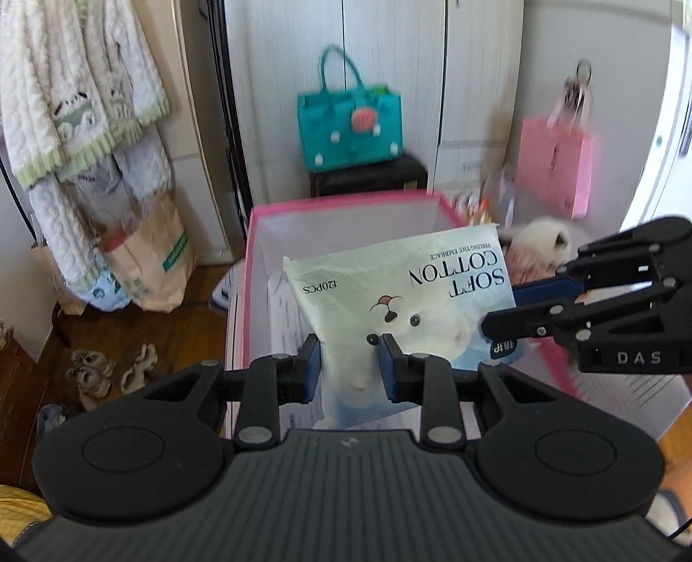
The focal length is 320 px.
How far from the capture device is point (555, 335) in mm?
124

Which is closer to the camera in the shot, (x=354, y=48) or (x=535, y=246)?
(x=535, y=246)

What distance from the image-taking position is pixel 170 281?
969 millimetres

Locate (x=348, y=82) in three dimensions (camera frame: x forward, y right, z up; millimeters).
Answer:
(913, 0, 589)

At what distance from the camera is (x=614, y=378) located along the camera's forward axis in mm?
265

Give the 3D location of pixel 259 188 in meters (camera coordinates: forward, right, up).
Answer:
(1.087, -0.313, 0.277)

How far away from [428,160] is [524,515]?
125.7 cm

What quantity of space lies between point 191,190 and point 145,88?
476 millimetres

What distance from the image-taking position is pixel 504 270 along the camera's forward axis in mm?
177

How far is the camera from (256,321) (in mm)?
248

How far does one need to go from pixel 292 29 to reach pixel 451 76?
567 millimetres

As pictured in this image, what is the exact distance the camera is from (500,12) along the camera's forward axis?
0.796 meters

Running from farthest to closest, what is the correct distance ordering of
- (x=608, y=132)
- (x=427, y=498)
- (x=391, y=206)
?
(x=608, y=132)
(x=391, y=206)
(x=427, y=498)

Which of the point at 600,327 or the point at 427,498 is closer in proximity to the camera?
the point at 427,498

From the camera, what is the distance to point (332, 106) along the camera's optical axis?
782 mm

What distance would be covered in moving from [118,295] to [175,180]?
1.594 feet

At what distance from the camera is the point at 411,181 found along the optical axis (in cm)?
95.8

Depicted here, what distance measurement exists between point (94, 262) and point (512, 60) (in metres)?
1.564

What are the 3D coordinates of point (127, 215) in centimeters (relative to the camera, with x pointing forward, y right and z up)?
(93.4, -77.7, 17.9)

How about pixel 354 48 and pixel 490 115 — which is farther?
pixel 490 115

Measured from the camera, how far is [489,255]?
177 millimetres

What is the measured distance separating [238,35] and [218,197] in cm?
65.8

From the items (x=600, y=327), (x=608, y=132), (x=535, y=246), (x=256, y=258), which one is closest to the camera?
(x=600, y=327)
